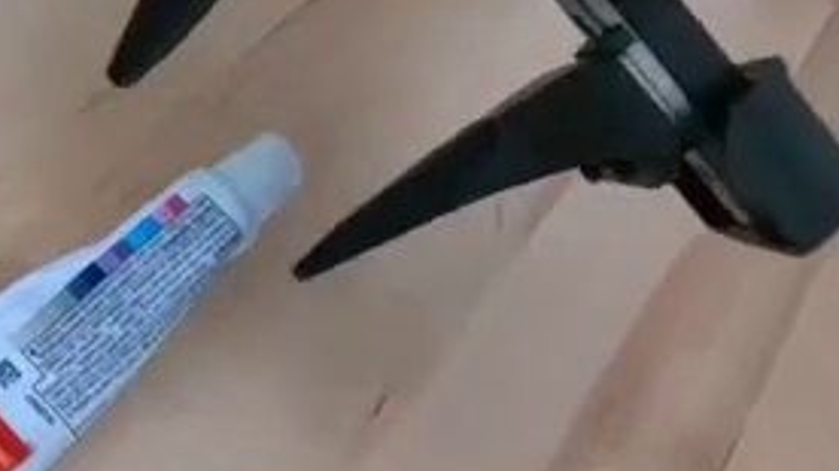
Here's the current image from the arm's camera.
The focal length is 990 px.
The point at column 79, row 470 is 0.0 centimeters above the table.
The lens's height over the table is 20.8 centimeters.
